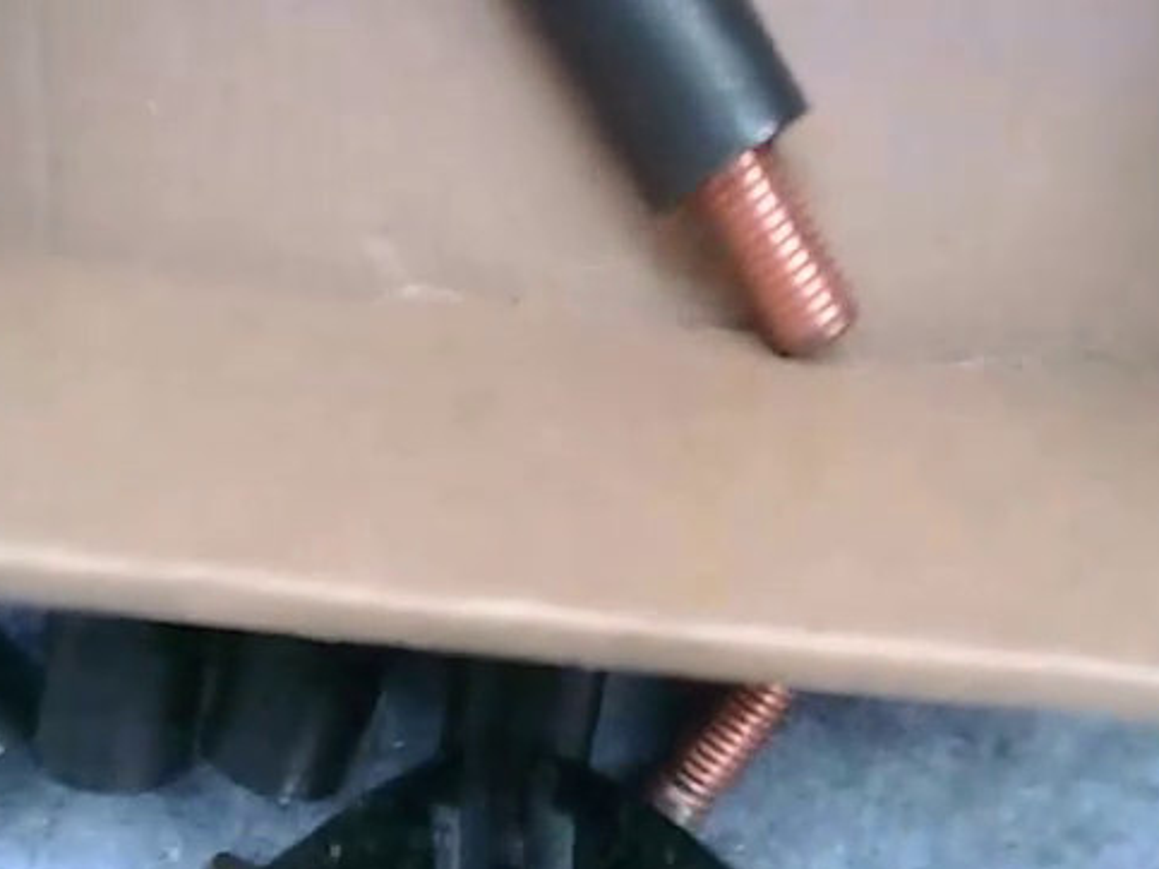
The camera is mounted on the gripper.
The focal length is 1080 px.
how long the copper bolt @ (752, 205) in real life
2.0 cm

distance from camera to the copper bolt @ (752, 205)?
10.3 cm

